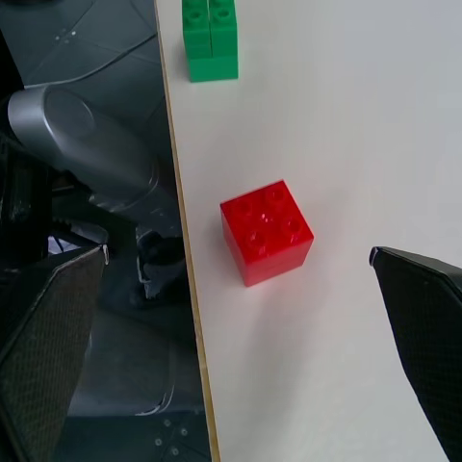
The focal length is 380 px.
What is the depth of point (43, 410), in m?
0.063
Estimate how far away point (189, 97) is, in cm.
25.6
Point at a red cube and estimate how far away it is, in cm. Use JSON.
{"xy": [267, 231], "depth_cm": 16.4}
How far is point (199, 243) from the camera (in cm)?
20.8
